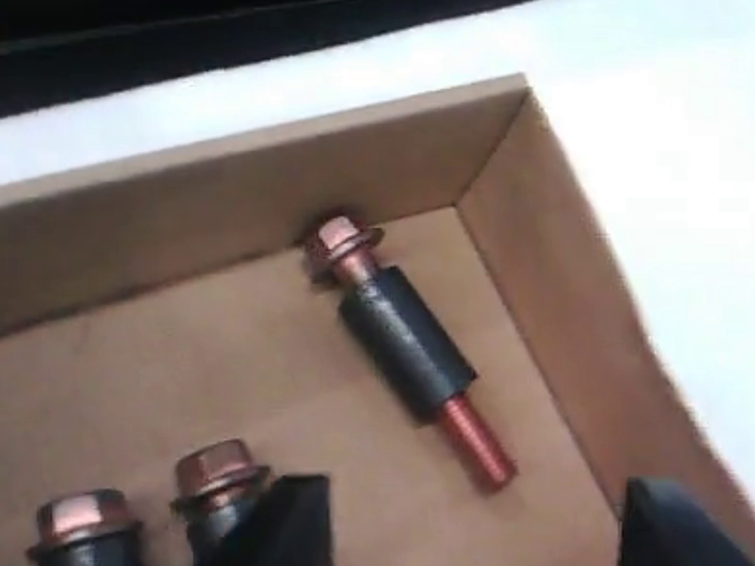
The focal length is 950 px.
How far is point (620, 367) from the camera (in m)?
0.209
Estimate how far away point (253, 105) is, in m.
0.231
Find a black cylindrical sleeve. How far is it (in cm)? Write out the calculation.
Pixel: (387, 315)
Edge pixels: (363, 283), (447, 398)
Size in the image = √((447 − 363)² + (398 − 283)²) = 142 px
Real size ≈ 3.1 cm
Distance = focal length × real size / size in the image = 950 × 3.1 / 142 = 20.7 cm
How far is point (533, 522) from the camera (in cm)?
21.9
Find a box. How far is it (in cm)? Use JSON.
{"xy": [74, 327], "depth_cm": 19.4}
